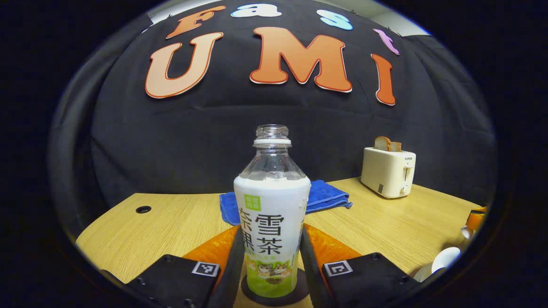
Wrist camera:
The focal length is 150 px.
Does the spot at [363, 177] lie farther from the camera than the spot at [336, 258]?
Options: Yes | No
Yes
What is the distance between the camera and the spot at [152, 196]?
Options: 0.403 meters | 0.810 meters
0.403 meters
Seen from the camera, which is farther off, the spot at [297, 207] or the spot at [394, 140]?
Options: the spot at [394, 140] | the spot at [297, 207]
the spot at [394, 140]
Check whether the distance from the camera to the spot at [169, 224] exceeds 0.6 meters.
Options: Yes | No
No
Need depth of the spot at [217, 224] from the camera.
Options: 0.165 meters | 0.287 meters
0.287 meters
